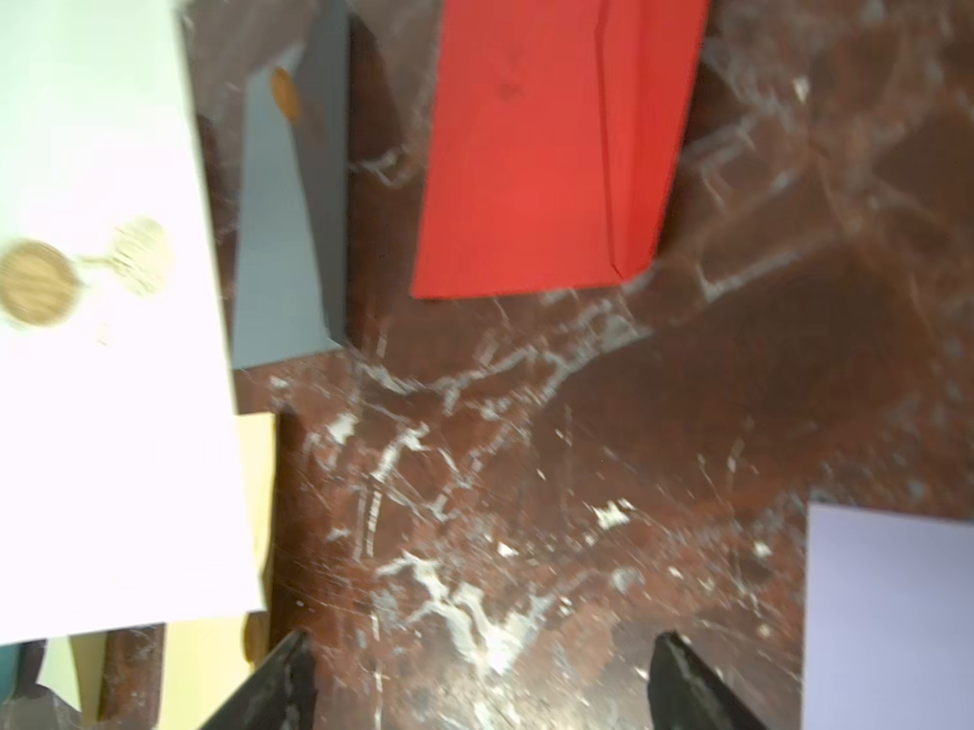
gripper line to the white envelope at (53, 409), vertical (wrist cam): 2.0 centimeters up.
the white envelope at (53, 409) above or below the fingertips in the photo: Above.
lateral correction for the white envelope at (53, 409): Left.
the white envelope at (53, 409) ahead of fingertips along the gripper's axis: 6.5 centimeters.
